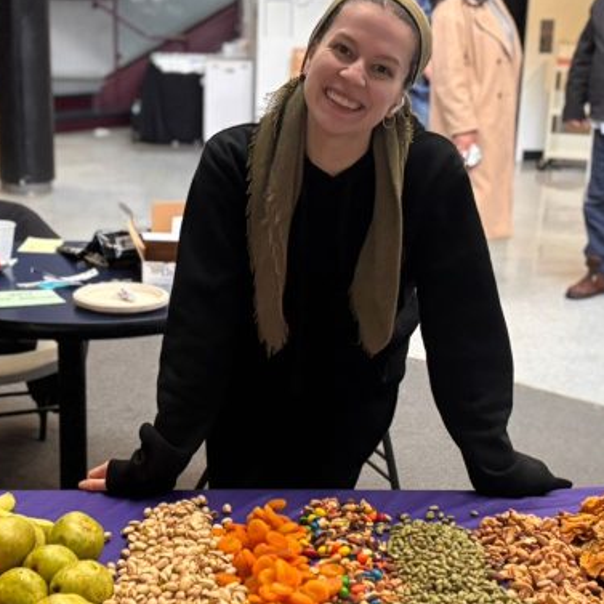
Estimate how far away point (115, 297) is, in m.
3.179
